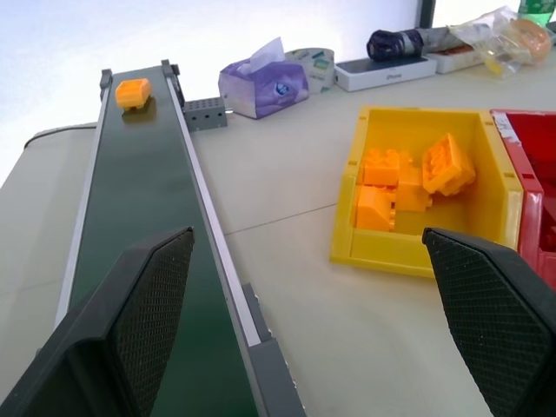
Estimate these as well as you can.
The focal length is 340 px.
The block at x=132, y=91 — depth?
42.6 centimeters
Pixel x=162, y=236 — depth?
8.8 centimeters
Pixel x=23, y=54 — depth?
62.5 centimeters
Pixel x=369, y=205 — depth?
28.7 centimeters
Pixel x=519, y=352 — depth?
6.3 centimeters
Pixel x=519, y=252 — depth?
21.5 centimeters
